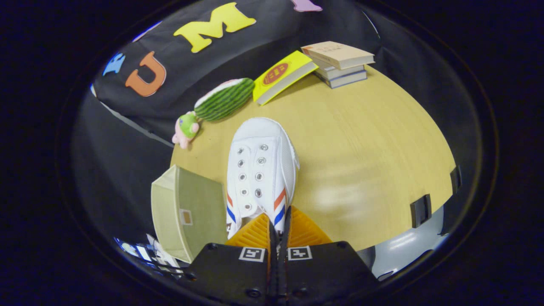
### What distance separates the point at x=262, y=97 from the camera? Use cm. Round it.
Approximately 46 cm.

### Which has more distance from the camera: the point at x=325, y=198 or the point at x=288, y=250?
The point at x=325, y=198.

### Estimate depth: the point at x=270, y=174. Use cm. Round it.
Approximately 13 cm.

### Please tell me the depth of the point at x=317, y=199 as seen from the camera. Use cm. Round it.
Approximately 27 cm.

